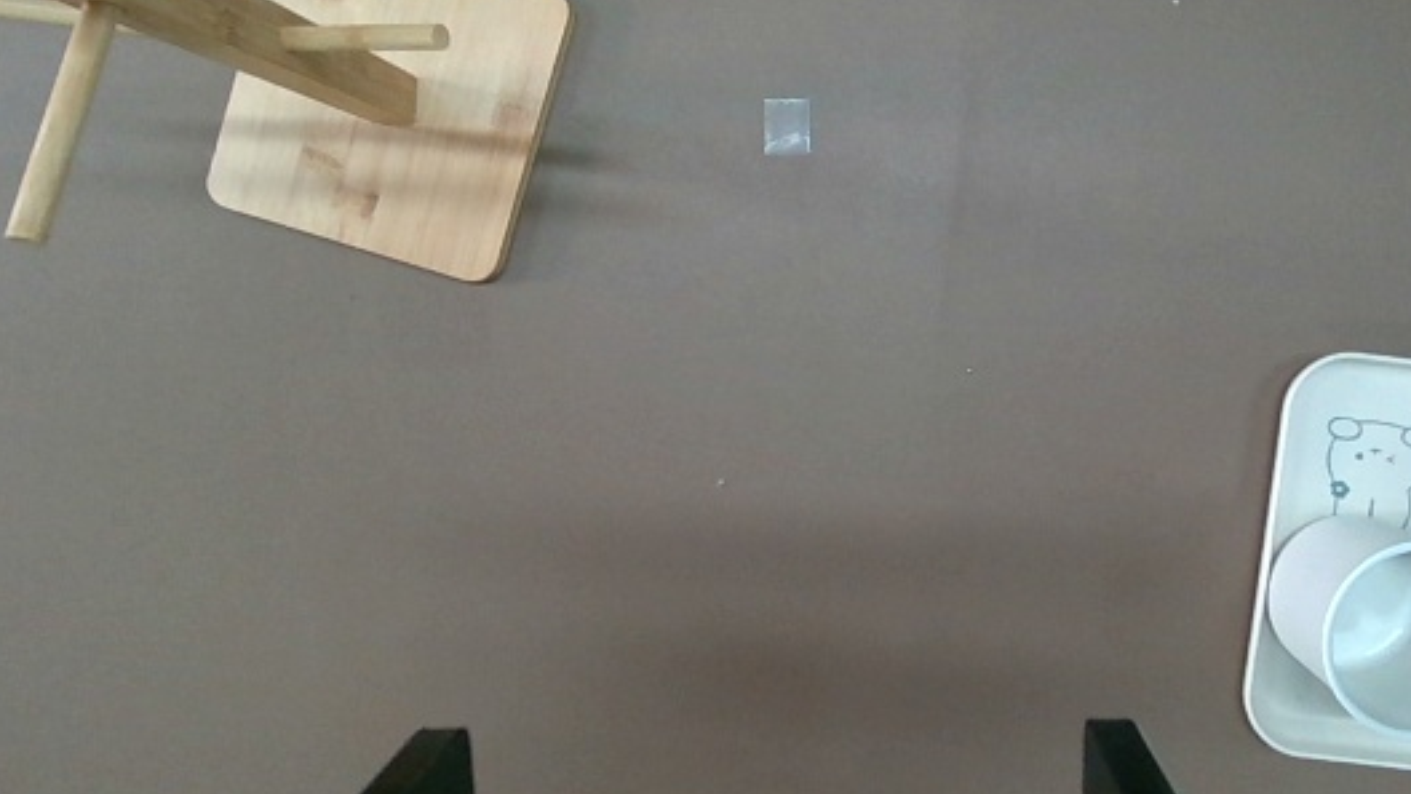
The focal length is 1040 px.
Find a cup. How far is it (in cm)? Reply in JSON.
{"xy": [1404, 618], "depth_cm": 55.7}
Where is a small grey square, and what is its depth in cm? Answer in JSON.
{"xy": [784, 116], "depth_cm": 55.0}
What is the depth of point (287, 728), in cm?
56.1
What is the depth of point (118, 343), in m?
0.555
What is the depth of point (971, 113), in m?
0.549
